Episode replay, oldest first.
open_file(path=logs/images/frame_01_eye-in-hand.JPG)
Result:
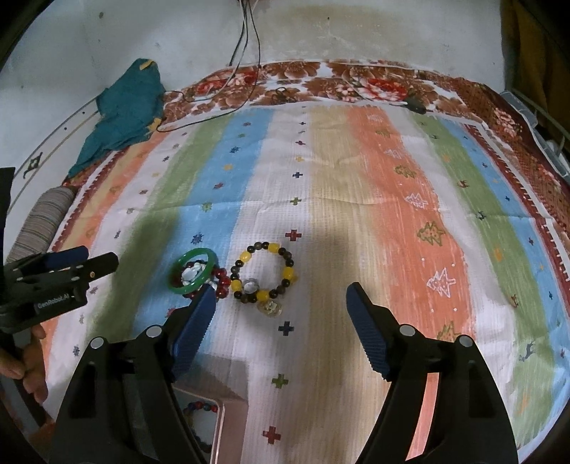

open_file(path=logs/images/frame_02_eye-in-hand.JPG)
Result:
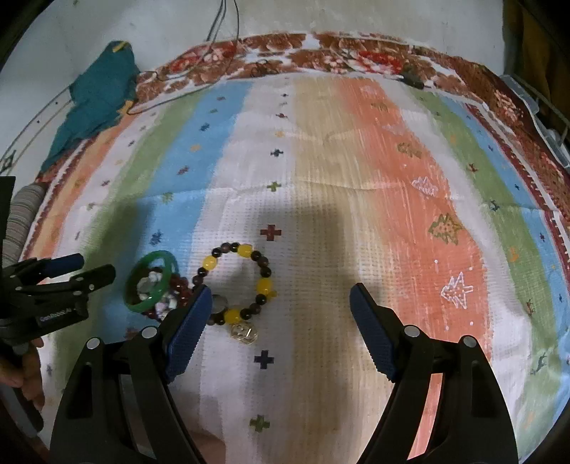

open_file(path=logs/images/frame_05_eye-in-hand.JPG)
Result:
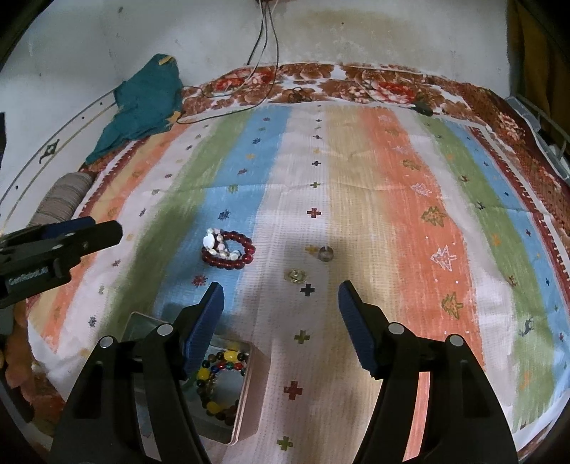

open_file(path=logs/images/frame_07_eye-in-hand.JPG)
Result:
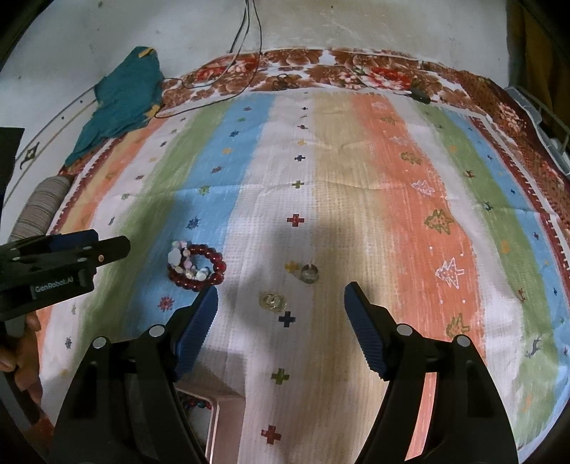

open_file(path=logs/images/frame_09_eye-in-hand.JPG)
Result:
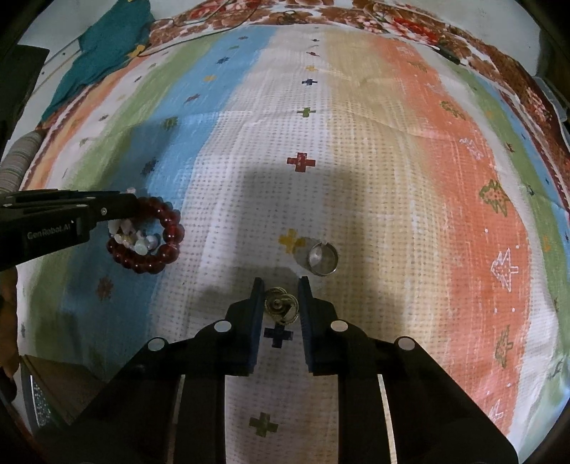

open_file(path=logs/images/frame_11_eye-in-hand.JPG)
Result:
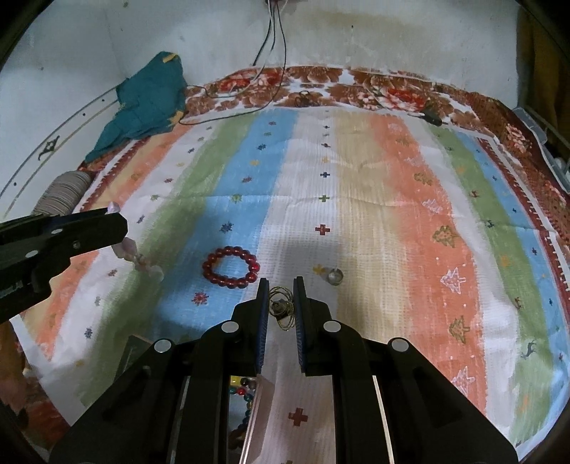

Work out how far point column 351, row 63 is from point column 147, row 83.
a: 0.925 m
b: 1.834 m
a: 0.925 m
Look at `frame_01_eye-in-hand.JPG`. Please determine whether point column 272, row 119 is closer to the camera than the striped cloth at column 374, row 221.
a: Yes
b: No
b: No
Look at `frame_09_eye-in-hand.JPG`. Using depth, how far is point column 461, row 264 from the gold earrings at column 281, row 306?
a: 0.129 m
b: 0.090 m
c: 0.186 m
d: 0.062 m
a: 0.129 m
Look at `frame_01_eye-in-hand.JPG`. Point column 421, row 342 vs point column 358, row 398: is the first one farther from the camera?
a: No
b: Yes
a: No
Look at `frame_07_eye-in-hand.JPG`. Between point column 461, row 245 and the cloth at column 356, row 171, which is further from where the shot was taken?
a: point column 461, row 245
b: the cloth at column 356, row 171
b: the cloth at column 356, row 171
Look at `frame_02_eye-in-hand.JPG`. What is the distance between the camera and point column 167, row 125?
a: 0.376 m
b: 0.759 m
a: 0.376 m
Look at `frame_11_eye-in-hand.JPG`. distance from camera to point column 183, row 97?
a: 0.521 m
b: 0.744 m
b: 0.744 m
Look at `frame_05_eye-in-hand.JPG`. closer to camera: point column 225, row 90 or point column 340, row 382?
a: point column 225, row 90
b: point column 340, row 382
b: point column 340, row 382
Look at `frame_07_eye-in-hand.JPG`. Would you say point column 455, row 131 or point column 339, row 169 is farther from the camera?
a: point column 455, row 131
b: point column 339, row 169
a: point column 455, row 131
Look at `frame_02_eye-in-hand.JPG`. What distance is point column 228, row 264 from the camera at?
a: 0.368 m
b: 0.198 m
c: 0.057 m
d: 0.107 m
b: 0.198 m
